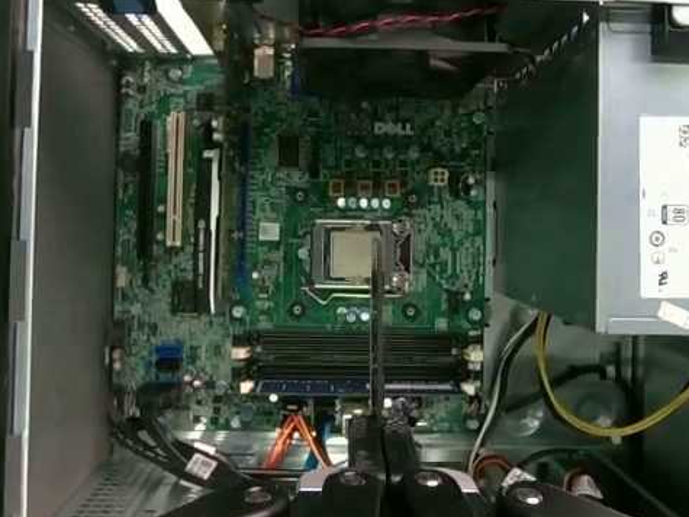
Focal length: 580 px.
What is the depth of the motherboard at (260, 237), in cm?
38.5
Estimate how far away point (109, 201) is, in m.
0.370
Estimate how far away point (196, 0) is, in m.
0.278
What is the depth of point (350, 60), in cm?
26.9
